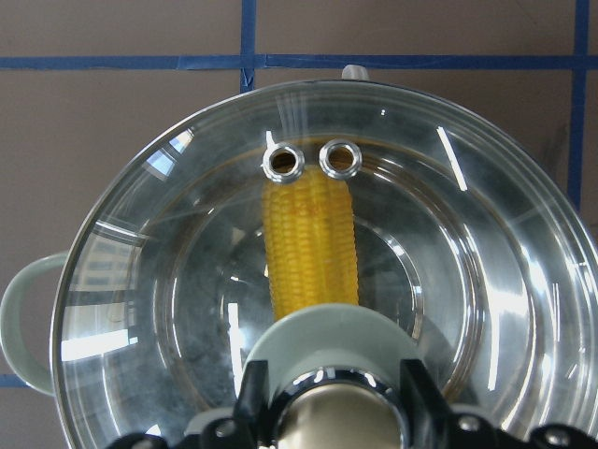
<question>Which is nearer to the camera, would you say: the point at [585, 396] or the point at [296, 348]?</question>
<answer>The point at [296, 348]</answer>
<question>Which is nearer to the camera, would you say: the point at [537, 302] or the point at [582, 82]?</question>
<answer>The point at [537, 302]</answer>
<question>How far is the point at [384, 262] from the point at [537, 302]?</question>
<answer>100 mm</answer>
<question>the depth at the point at [61, 72]?</question>
<answer>313 mm</answer>
<question>Estimate the true distance between the point at [30, 142] and the point at [582, 82].</question>
<answer>406 mm</answer>
<question>Find the depth of the point at [30, 142].</question>
<answer>316 mm</answer>
<question>Report the depth value at the point at [384, 262].</question>
<answer>288 mm</answer>
<question>In three-dimensional space, how far apart are the point at [61, 72] and the point at [296, 348]?</question>
<answer>280 mm</answer>
